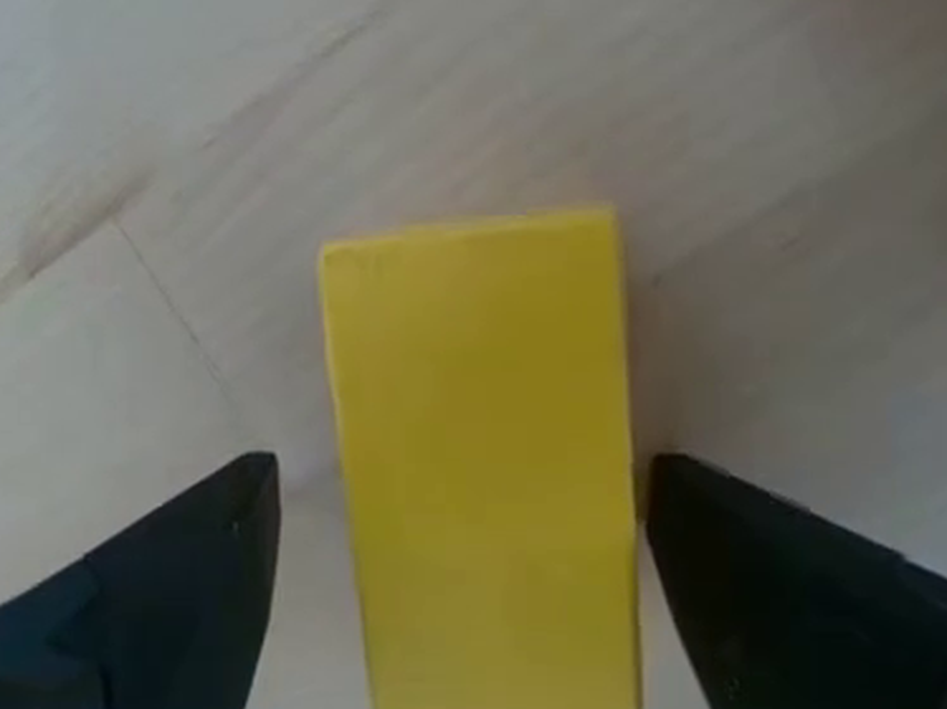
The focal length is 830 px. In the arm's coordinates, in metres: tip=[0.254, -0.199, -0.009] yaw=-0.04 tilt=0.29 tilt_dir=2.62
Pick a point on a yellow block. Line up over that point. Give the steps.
Yellow block: pixel (474, 305)
Spot straight below the gripper: (477, 489)
Offset right in the picture: about 0.002 m
Offset up in the picture: about 0.028 m
Picture right, in the arm's axes = (cos(yaw), sin(yaw)) = (cos(-0.04), sin(-0.04)) = (0.999, -0.040)
Picture up, in the arm's axes = (-sin(yaw), cos(yaw)) = (0.040, 0.999)
Move = offset right * picture right + offset up * picture up = 0.002 * (0.999, -0.040) + 0.028 * (0.040, 0.999) = (0.003, 0.028) m
Goal = tip + move = (0.254, -0.199) + (0.003, 0.028) = (0.257, -0.171) m
Distance to move = sqrt(0.003^2 + 0.028^2) = 0.028 m
Lined up before the move (within 0.02 m)? 0.028 >= 0.02, so no
